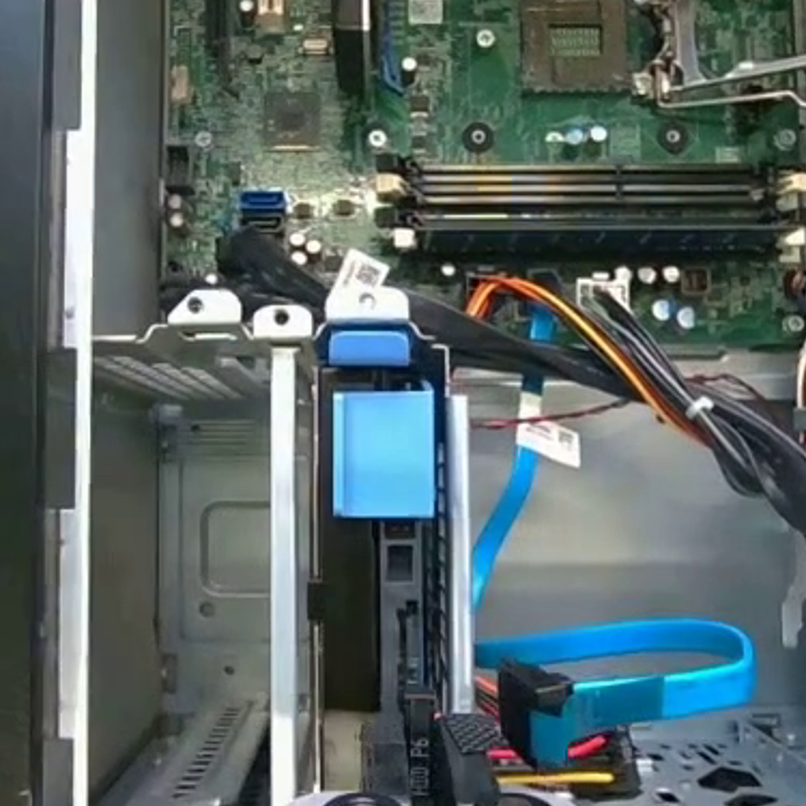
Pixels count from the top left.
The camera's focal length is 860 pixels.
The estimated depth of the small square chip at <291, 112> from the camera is 329mm.
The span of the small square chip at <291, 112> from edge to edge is 21mm.
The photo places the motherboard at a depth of 330mm.
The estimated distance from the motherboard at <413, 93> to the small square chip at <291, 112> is 48mm.
